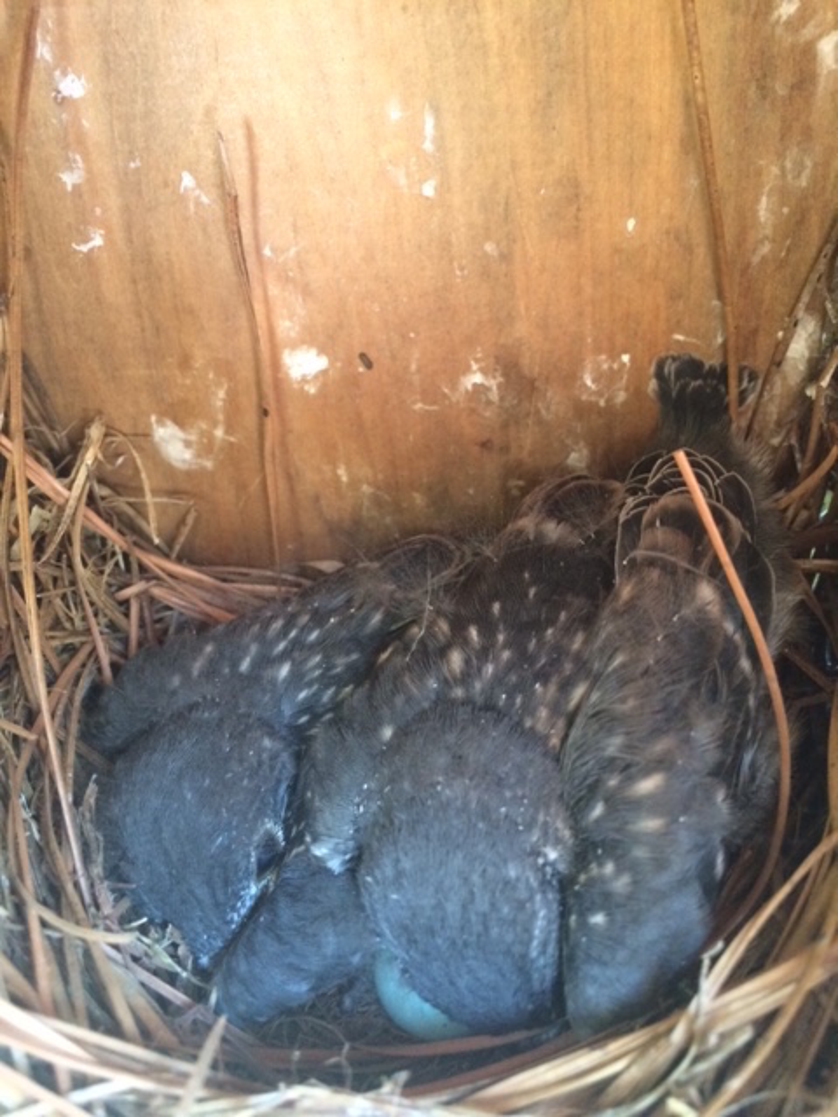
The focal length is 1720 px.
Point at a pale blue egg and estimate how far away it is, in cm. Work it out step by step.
Location: (411, 1004)
Endpoints: (374, 967), (446, 1039)
Span in the image = √((446 − 374)² + (1039 − 967)²) = 102 px
Real span ≈ 1.3 cm
Depth = focal length × real span ÷ span in the image = 1720 × 1.3 ÷ 102 = 21.9 cm
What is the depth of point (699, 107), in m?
0.223
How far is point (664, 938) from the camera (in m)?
0.202
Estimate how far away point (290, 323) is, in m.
0.238
